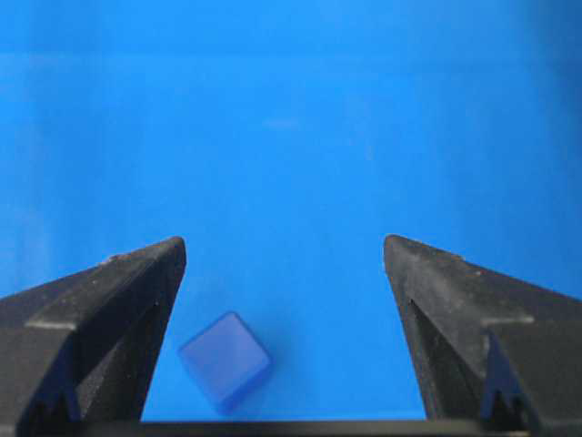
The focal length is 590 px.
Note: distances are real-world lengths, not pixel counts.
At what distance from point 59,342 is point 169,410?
0.922 ft

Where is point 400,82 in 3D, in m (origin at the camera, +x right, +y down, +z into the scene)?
(0.089, -0.113, 0.466)

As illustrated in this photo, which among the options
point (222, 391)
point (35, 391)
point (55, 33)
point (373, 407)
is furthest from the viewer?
point (55, 33)

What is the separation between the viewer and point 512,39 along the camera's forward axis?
0.490 metres

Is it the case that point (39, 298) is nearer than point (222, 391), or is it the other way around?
point (39, 298)

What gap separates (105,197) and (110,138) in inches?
1.91

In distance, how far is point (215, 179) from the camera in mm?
421

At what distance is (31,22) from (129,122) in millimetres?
130

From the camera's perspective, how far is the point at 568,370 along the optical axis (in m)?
0.078

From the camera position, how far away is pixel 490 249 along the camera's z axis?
40.8 cm

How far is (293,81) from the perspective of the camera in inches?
18.19

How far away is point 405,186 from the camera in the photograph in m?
0.426

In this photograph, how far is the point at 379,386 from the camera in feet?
1.191

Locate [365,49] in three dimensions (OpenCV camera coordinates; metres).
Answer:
(0.063, -0.143, 0.479)

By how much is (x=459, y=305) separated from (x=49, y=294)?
0.071 m

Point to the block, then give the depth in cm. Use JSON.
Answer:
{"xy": [224, 360], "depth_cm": 32.7}

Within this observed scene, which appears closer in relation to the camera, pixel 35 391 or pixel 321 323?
pixel 35 391

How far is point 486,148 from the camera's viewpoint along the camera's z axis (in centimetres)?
44.3
